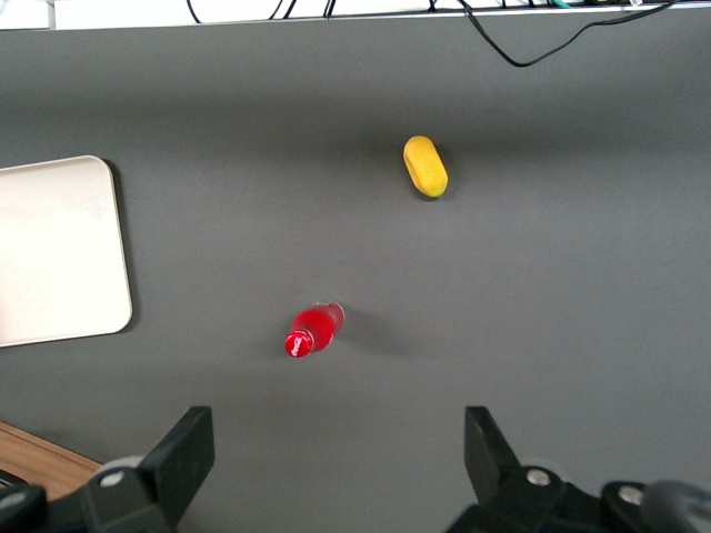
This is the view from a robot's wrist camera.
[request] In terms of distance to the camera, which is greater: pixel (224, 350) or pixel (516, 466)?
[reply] pixel (224, 350)
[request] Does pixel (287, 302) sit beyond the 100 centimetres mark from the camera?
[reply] no
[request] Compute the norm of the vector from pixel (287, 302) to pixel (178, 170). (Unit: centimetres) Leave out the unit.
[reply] 25.4
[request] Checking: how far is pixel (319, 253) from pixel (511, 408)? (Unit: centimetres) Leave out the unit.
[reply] 35.4
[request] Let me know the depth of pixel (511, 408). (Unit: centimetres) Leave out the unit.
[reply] 63.4
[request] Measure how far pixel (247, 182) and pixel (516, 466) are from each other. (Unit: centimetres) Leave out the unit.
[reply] 60.0
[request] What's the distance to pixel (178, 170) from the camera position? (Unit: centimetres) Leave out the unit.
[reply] 65.4
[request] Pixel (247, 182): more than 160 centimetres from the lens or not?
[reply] no
